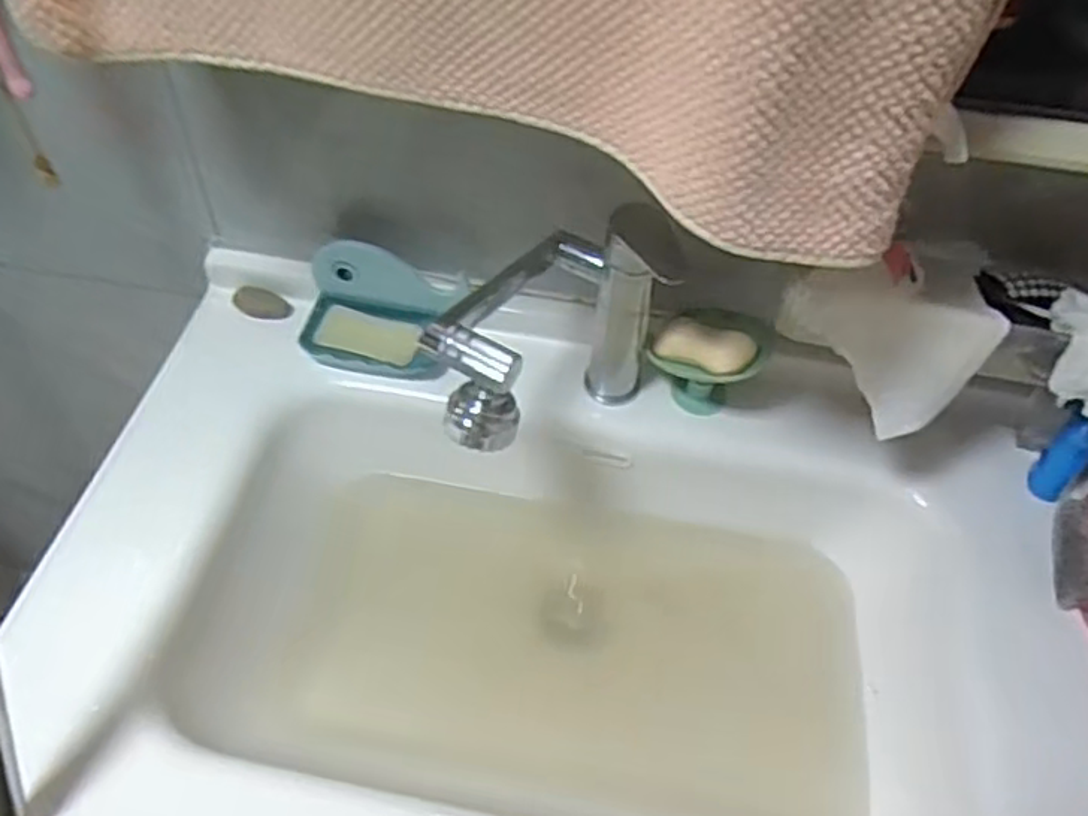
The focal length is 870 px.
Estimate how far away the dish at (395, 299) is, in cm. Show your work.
Edges: (316, 251), (466, 295)
Real size ≈ 14.1 cm
Apparent size = sqrt((466 - 316)^2 + (295 - 251)^2) = 156 px
Depth = focal length * real size / apparent size = 870 * 14.1 / 156 = 78.6 cm
